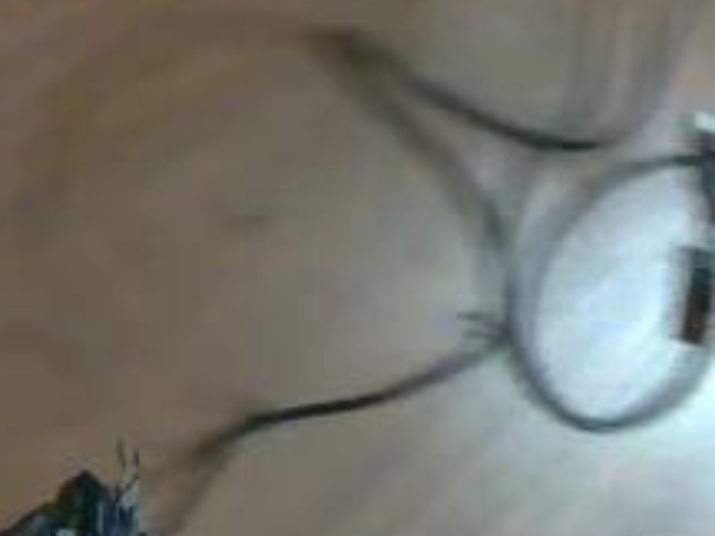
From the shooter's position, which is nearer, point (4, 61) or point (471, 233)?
point (4, 61)

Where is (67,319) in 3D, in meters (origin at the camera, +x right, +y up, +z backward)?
(-0.069, -0.012, -0.285)

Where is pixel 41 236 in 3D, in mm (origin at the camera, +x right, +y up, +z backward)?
(-75, 8, -283)

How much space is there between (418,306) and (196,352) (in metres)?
0.067

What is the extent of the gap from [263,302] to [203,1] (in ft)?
0.275

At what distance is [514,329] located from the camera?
1.129 ft

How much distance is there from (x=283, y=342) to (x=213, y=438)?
0.031 metres

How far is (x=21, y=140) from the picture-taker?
0.281 m

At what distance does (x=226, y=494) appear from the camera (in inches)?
11.93

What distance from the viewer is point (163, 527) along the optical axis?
0.296 meters

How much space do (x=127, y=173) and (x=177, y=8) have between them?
0.153ft

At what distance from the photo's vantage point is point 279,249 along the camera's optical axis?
0.310 metres

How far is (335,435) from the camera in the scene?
0.317m

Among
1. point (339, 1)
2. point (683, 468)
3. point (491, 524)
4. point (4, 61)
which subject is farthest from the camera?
point (683, 468)

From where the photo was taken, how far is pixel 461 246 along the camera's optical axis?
1.103 ft

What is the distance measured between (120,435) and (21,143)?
3.01 inches

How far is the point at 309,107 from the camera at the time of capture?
0.314 metres

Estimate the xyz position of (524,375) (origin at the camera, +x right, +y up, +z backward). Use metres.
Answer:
(0.054, -0.035, -0.346)

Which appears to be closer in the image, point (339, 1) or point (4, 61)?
point (4, 61)

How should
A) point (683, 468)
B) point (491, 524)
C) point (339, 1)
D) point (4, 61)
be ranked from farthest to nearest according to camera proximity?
point (683, 468)
point (491, 524)
point (339, 1)
point (4, 61)

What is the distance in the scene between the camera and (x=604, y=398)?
361mm
